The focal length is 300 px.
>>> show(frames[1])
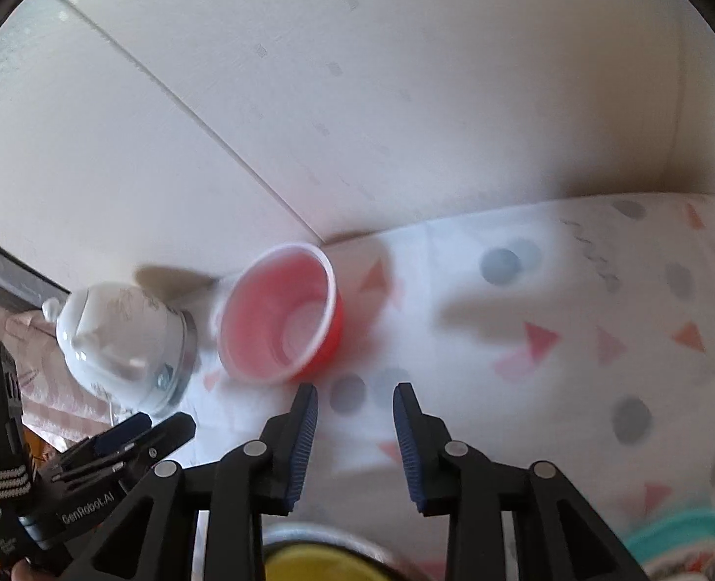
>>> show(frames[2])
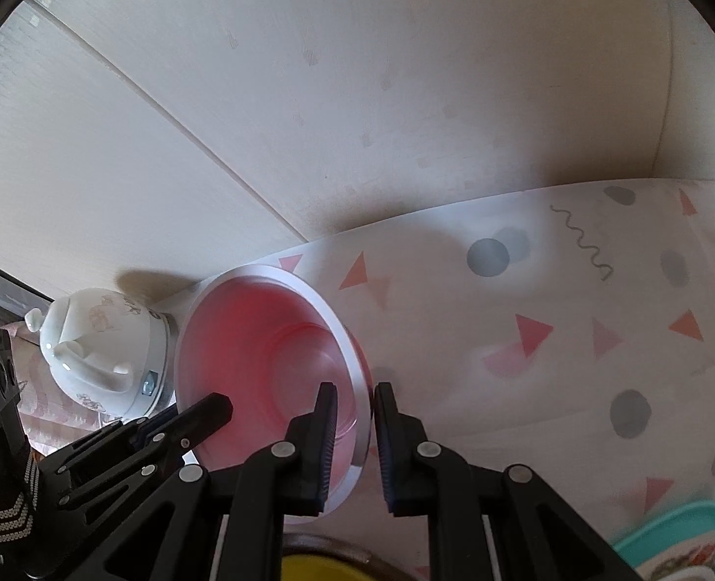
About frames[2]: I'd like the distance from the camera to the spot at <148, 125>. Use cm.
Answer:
15.9
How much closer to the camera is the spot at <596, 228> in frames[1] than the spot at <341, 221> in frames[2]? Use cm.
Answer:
9.0
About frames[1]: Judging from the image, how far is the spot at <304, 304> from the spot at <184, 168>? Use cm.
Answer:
16.9
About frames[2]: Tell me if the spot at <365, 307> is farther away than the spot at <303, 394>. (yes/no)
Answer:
yes
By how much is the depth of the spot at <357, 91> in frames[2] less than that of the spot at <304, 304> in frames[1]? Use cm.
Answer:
11.4
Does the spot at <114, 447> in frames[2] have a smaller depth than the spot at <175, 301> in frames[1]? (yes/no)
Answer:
yes
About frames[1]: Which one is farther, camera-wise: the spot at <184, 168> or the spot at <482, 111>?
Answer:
spot at <184, 168>
